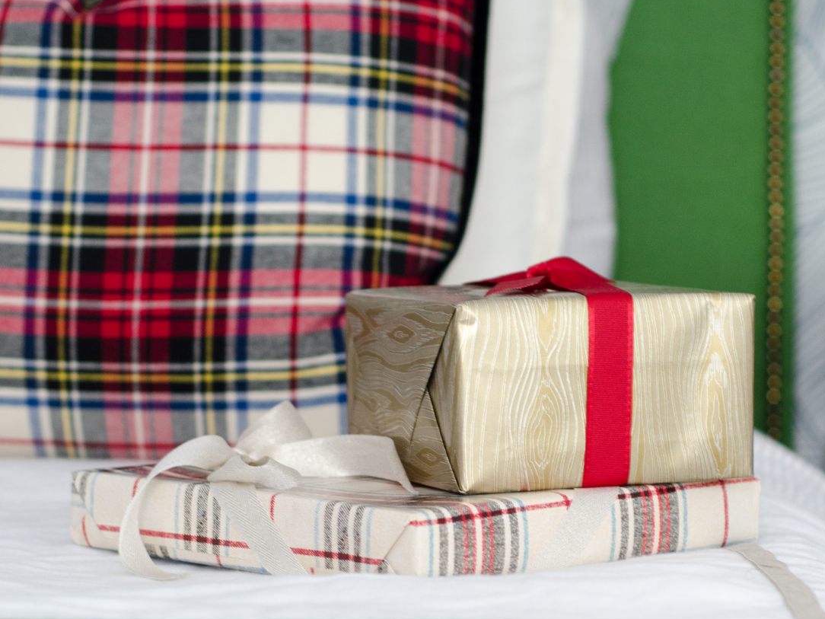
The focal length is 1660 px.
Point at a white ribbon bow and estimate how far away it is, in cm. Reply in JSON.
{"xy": [264, 468], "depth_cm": 90.3}
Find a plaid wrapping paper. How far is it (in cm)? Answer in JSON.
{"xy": [408, 523], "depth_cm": 83.6}
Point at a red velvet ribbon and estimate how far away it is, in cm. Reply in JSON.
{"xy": [600, 365], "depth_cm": 92.5}
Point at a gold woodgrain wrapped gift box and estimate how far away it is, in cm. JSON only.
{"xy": [534, 384], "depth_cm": 91.1}
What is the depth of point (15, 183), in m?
1.183
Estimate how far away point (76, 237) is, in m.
1.188
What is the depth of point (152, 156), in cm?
119.9
